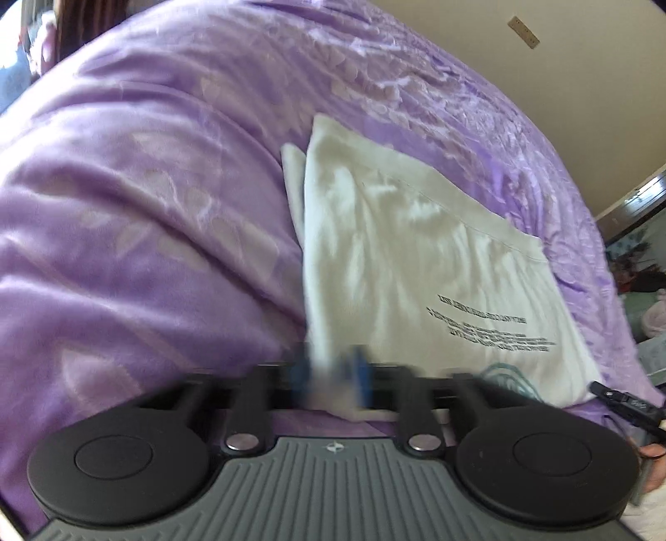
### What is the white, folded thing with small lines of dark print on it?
It is a piece of white fabric, which looks like a folded garment.

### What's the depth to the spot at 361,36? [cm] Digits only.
52.1

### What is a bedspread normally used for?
It is used to cover a bed.

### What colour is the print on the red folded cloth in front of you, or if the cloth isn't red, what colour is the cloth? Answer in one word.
White

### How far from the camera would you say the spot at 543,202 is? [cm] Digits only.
62.7

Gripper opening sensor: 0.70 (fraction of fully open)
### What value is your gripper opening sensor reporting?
My gripper opening sensor reports 0.70 of fully open.

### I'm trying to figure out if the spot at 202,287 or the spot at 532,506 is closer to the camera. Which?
spot at 532,506

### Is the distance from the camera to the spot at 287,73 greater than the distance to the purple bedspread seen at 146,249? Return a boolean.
true

